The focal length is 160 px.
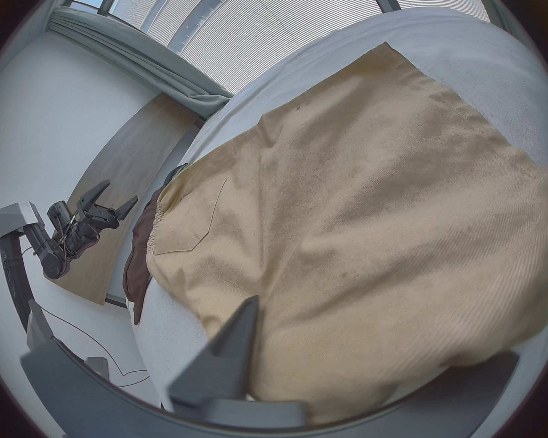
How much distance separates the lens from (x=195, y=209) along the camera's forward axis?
19.7 cm

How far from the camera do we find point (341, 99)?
0.393 feet

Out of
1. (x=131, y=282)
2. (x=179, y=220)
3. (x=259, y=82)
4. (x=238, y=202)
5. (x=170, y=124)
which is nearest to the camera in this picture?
(x=238, y=202)

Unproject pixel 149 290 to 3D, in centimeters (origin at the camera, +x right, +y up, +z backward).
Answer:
(-30.0, -17.3, -29.1)

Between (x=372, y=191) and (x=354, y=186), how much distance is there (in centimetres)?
2.6

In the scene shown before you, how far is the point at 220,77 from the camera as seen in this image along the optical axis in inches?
34.11

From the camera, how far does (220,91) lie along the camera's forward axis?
913mm

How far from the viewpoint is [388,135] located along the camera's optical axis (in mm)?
86

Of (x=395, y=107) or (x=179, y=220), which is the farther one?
(x=179, y=220)

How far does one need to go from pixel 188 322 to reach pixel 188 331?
0.43 inches

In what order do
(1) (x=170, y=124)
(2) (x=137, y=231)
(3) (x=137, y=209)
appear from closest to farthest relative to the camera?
(2) (x=137, y=231) < (3) (x=137, y=209) < (1) (x=170, y=124)

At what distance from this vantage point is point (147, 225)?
38.1 cm

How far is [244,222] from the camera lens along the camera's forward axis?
0.137m

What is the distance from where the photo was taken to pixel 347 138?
0.111 meters

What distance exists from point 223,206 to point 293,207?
8.8 centimetres

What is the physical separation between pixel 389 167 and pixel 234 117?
523 millimetres

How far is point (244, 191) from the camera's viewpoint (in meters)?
0.165

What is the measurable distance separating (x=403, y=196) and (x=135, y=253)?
22.48 inches

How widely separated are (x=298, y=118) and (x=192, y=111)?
4.605 feet

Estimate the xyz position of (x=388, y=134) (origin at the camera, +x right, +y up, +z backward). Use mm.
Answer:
(80, 59, -86)

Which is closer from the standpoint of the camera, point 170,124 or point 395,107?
point 395,107

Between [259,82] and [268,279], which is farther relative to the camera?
[259,82]

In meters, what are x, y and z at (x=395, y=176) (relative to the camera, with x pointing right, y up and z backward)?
(0.069, 0.024, -0.073)
